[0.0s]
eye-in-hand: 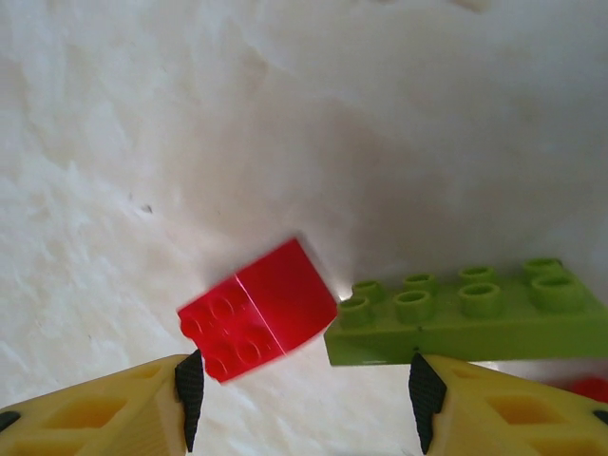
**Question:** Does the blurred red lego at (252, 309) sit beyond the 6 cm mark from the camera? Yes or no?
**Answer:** yes

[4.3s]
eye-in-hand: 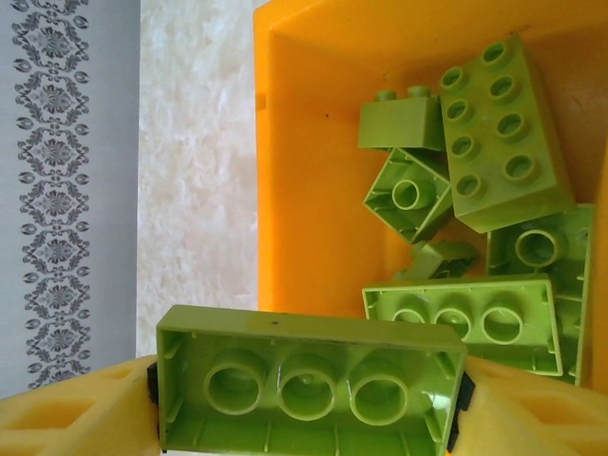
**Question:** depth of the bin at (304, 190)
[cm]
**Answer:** roughly 15.5 cm

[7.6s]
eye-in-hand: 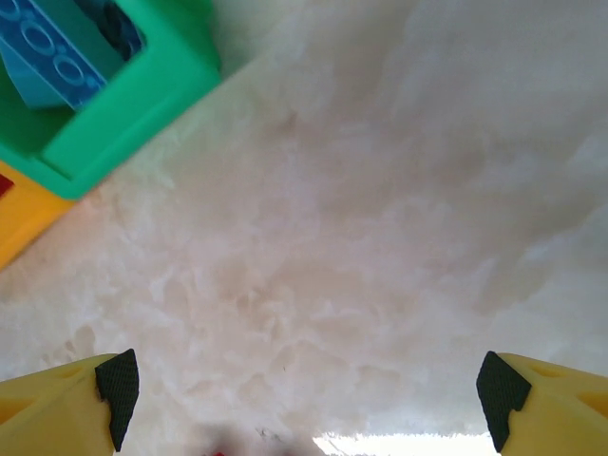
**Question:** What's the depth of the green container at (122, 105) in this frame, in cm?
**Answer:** roughly 17.0 cm

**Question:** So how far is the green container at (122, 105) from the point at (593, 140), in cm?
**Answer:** roughly 18.6 cm

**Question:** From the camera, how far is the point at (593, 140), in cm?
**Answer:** roughly 12.0 cm

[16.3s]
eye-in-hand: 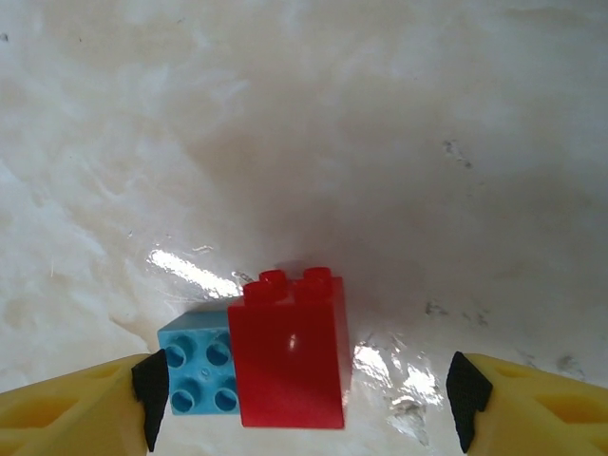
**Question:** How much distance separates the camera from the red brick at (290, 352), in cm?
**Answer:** roughly 10.8 cm

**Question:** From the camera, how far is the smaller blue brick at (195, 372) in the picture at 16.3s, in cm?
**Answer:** roughly 12.9 cm

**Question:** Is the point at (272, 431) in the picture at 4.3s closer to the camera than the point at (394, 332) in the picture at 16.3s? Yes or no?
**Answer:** yes

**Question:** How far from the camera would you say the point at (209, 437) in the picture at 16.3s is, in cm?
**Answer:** roughly 15.2 cm

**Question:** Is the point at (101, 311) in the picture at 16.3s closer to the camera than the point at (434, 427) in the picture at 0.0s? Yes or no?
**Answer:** no

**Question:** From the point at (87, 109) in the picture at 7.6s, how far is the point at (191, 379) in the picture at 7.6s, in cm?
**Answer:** roughly 15.2 cm

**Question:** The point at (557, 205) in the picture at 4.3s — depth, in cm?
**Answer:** roughly 11.5 cm

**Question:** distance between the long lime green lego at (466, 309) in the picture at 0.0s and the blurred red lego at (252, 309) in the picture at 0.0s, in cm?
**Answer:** roughly 6.5 cm

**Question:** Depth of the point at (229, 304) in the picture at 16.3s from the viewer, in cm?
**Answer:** roughly 14.4 cm

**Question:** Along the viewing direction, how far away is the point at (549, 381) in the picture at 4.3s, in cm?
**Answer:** roughly 7.3 cm

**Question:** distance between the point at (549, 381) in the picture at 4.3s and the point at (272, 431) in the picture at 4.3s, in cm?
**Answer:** roughly 5.9 cm

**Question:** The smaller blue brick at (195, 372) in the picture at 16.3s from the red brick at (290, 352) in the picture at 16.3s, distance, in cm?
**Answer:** roughly 4.2 cm

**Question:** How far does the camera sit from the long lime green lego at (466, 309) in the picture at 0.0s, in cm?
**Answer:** roughly 9.3 cm

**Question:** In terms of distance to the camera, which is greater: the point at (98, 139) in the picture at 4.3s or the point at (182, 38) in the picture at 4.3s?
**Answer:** the point at (98, 139) in the picture at 4.3s

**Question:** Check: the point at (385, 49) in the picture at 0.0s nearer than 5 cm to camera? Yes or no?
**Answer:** no

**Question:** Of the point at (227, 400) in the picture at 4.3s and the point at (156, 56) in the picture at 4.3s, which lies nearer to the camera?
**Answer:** the point at (227, 400) in the picture at 4.3s

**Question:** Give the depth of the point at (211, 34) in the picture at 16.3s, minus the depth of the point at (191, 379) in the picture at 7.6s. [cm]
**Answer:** -8.0 cm

